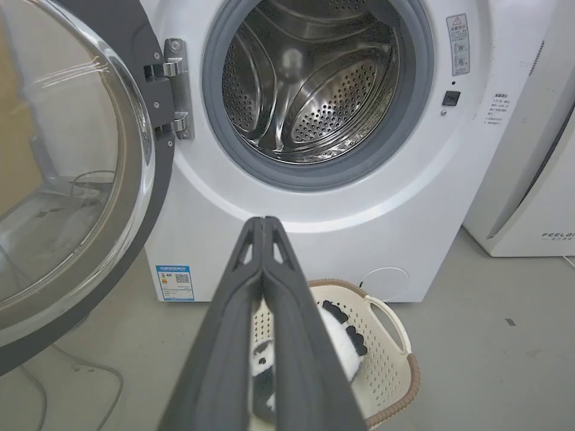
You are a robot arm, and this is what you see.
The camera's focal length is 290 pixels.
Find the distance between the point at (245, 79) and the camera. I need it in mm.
Approximately 749 mm.

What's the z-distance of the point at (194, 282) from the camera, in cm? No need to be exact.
Roughly 62 cm.

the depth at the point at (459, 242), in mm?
I'd say 962 mm.

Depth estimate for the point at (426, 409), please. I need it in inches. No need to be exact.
That's 21 in.

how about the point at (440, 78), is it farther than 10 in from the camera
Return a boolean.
True

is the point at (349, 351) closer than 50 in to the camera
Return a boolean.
True

